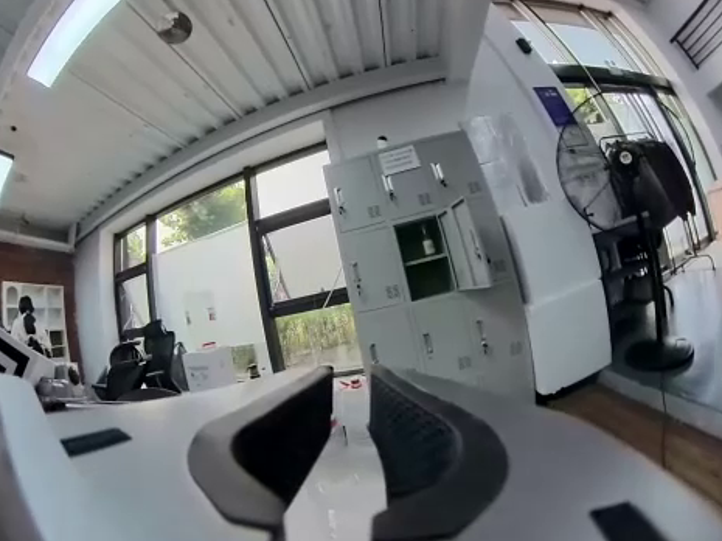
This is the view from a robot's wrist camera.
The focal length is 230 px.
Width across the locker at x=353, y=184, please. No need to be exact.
1 ft.
